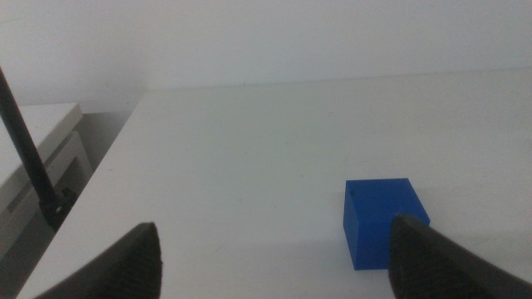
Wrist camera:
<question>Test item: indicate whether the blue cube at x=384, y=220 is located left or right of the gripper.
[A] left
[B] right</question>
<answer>B</answer>
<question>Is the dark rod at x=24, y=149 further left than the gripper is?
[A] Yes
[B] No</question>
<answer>A</answer>
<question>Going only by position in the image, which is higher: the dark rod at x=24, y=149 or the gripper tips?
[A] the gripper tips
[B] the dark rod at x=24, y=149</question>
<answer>B</answer>
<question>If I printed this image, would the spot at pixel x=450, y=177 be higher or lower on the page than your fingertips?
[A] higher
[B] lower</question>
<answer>A</answer>
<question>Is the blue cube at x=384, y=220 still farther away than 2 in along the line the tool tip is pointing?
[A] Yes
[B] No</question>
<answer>A</answer>
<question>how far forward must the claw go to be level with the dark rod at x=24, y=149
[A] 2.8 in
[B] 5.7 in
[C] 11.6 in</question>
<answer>C</answer>
